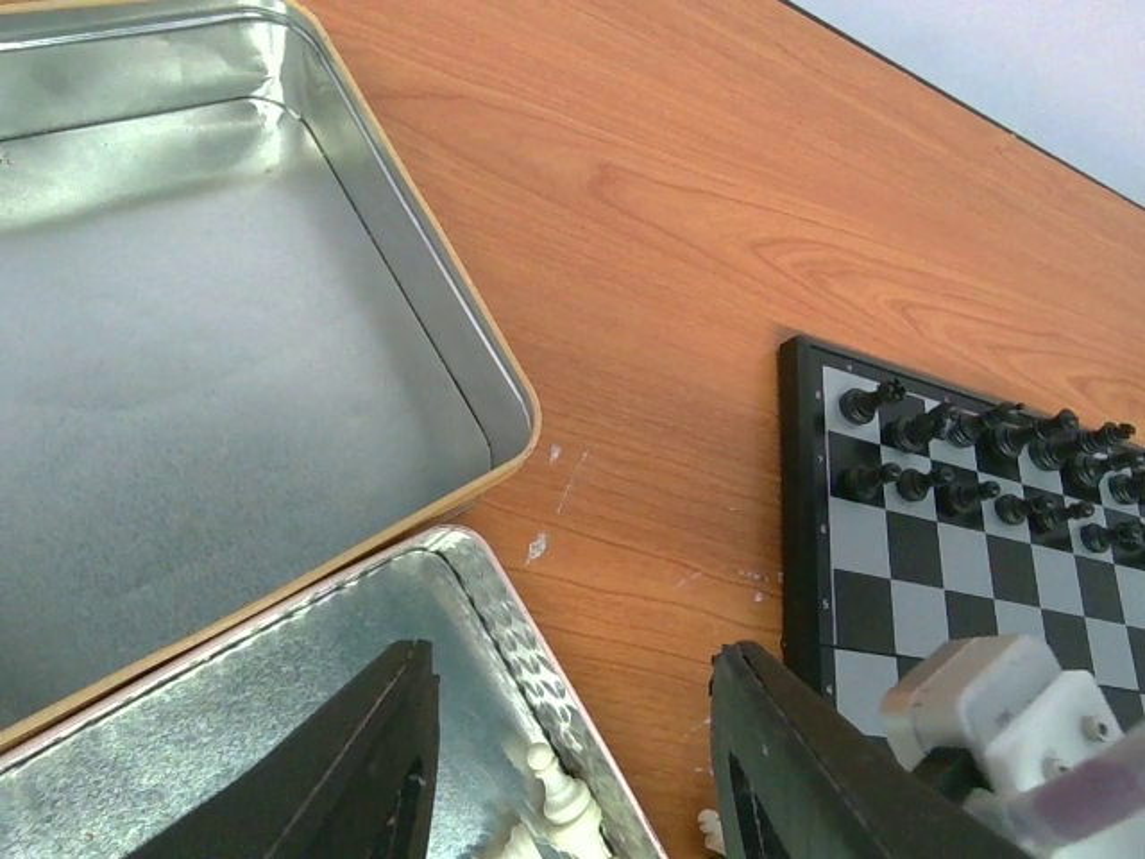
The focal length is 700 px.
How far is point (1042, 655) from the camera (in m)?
0.155
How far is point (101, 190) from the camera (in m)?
0.241
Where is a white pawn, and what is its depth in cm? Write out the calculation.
Position in the image: (569, 809)
Opposite edges: (542, 808), (590, 796)
Size in pixels = sqrt((590 - 542)^2 + (808 - 796)^2) = 49 px
Actual size ≈ 1.6 cm
Distance = focal length * actual size / size in pixels = 700 * 1.6 / 49 = 22.9 cm
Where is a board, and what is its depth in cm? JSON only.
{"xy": [891, 577], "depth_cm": 30.5}
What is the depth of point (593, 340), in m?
0.303
